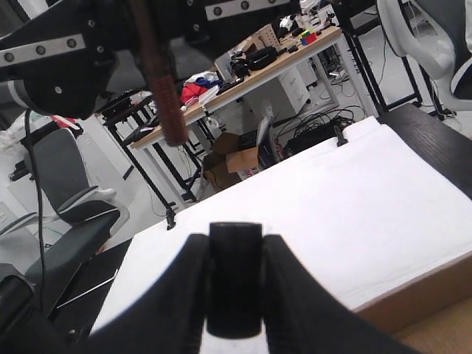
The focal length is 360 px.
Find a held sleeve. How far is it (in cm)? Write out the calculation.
Pixel: (234, 280)
Endpoints: (234, 338), (235, 222)
Apparent span = √((235 - 234)² + (338 - 222)²) = 116 px
Physical span ≈ 3.3 cm
Depth = focal length × physical span / apparent span = 360 × 3.3 / 116 = 10.2 cm
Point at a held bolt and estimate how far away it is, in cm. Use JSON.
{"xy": [164, 88], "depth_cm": 12.9}
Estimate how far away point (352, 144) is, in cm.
68.7
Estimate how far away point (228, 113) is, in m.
3.731
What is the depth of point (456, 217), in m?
0.420
